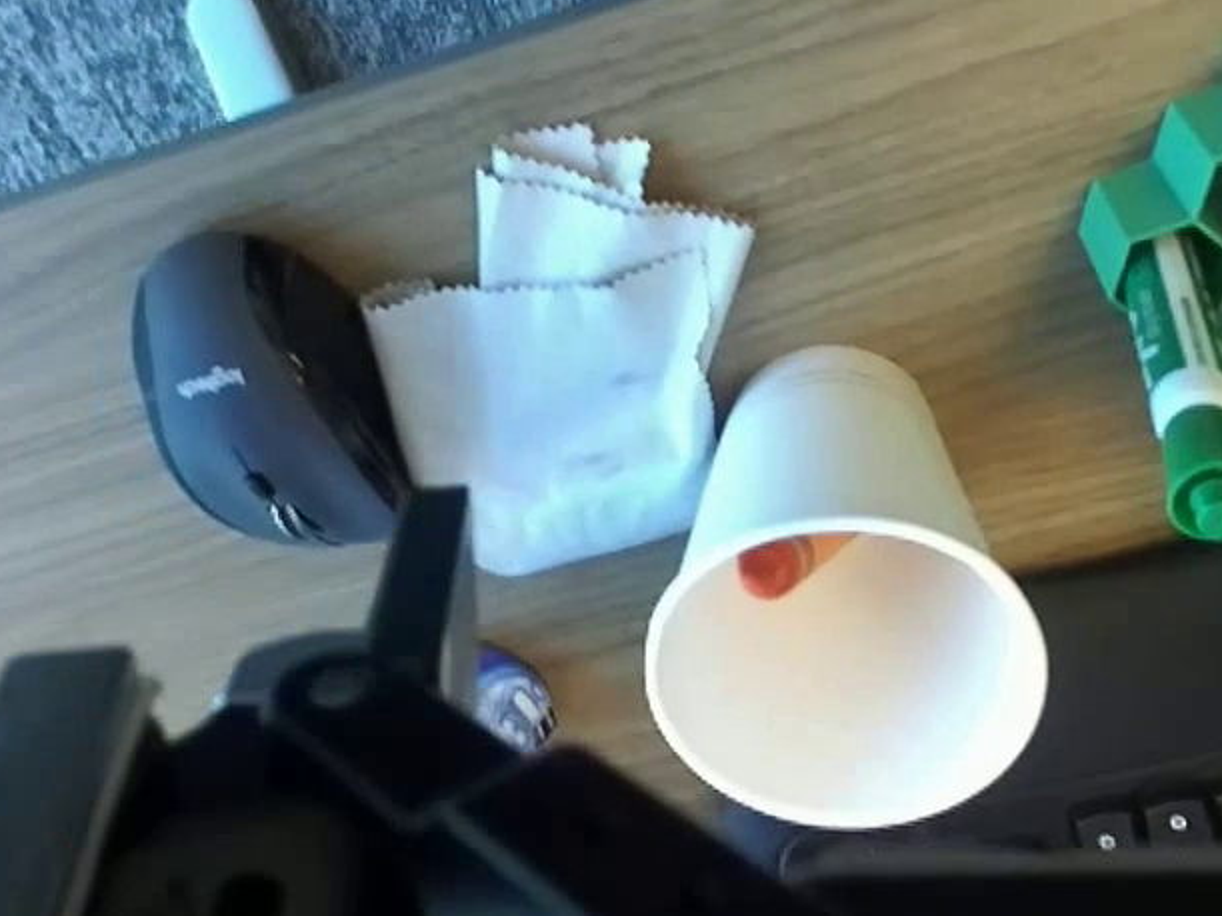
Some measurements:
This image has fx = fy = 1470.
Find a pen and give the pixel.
1155,335

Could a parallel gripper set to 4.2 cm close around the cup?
no

